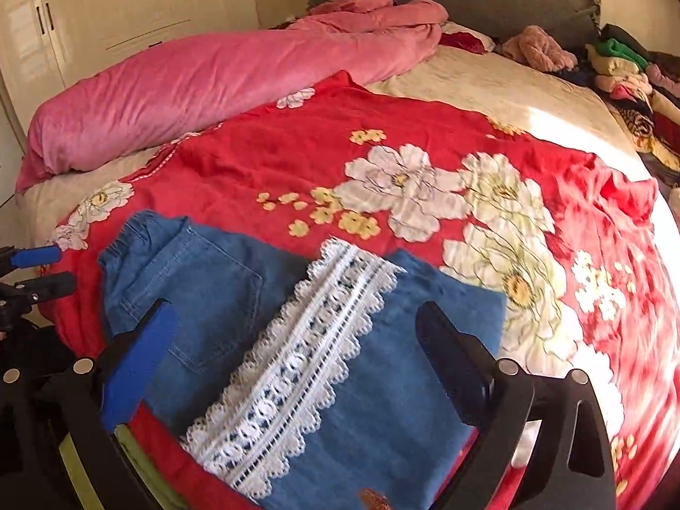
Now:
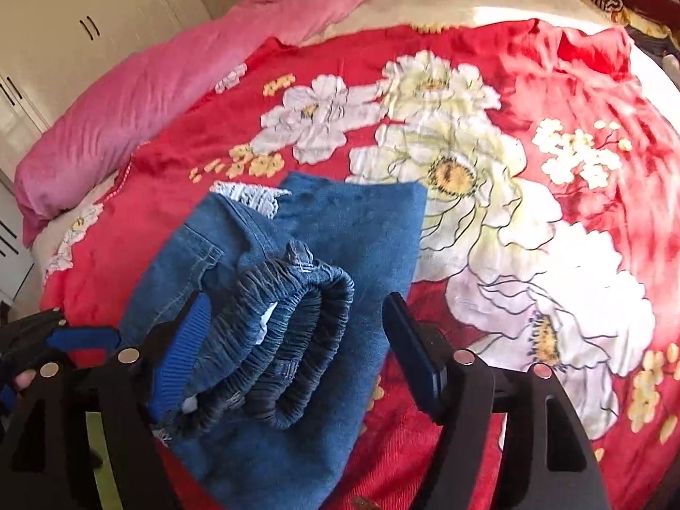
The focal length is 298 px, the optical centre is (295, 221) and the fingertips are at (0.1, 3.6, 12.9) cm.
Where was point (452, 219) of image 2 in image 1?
[517, 326]
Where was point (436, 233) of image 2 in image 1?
[507, 336]
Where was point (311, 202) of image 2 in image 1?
[425, 286]
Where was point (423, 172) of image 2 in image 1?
[499, 280]
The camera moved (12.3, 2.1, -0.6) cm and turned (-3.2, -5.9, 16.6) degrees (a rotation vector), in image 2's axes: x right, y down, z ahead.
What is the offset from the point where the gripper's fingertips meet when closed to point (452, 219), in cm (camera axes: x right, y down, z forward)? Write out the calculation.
Match in image 1: (517, 326)
Lens distortion: too large to triangulate
Estimated depth ≈ 18.1 cm
Right of the camera ≈ 10.5 cm
Down from the camera ≈ -0.2 cm
Offset = (right, down, depth) − fingertips = (10.5, -0.2, 18.1) − (0.1, 3.6, 12.9) = (10.4, -3.8, 5.2) cm
Would closing now pinch that exact spot? no
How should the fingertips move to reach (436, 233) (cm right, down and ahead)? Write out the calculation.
Match in image 1: (507, 336)
Lens distortion: too large to triangulate
Estimated depth ≈ 17.8 cm
Right of the camera ≈ 9.1 cm
Down from the camera ≈ 0.8 cm
Offset = (right, down, depth) − fingertips = (9.1, 0.8, 17.8) − (0.1, 3.6, 12.9) = (9.0, -2.8, 4.9) cm
Would closing now pinch that exact spot? no
